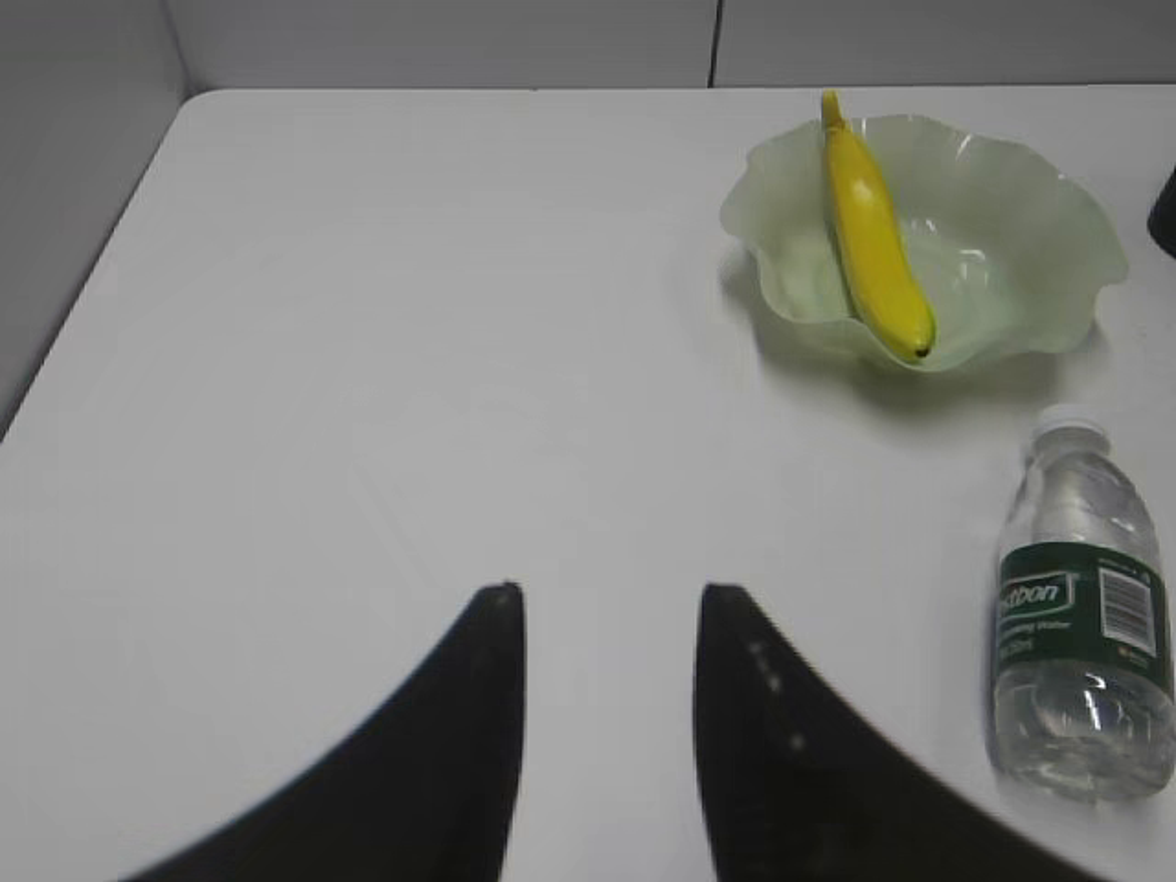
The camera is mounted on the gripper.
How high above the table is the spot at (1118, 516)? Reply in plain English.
It's 4.9cm up.

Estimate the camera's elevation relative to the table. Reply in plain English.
The camera is at 34.6cm.

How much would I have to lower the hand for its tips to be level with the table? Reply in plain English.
The tips are 23.3cm up.

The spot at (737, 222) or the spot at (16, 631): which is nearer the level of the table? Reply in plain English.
The spot at (16, 631) is lower.

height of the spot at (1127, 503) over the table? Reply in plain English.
It's 4.8cm up.

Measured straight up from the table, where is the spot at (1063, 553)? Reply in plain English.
It's 4.9cm up.

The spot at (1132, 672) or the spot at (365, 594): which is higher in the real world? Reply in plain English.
The spot at (1132, 672) is higher.

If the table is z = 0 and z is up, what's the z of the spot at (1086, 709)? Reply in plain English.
It's 4.7cm up.

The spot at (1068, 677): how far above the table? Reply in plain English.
Its height is 4.8cm.

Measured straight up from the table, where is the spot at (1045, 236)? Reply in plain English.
It's 3.1cm up.

